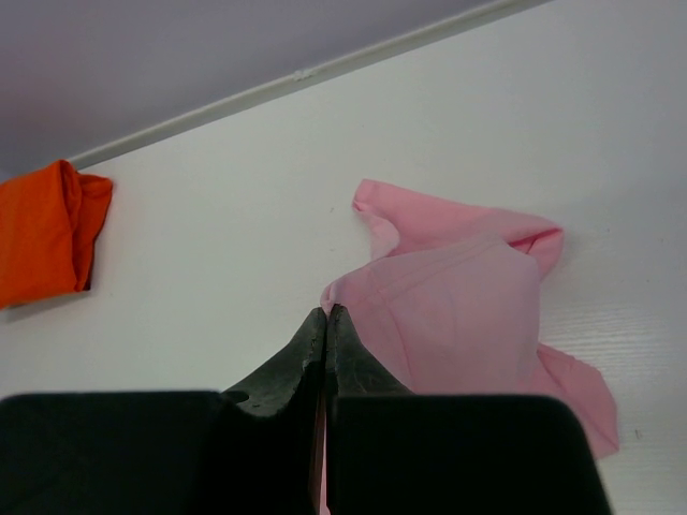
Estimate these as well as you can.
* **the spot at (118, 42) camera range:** 53.5 centimetres.
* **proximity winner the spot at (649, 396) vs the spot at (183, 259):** The spot at (649, 396).
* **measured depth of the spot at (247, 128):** 60.1 centimetres.
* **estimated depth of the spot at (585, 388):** 35.6 centimetres.
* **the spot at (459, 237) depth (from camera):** 41.6 centimetres.
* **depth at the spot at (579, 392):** 35.6 centimetres.
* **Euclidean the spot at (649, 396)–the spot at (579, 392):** 5.2 centimetres.
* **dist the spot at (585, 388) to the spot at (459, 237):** 17.1 centimetres.
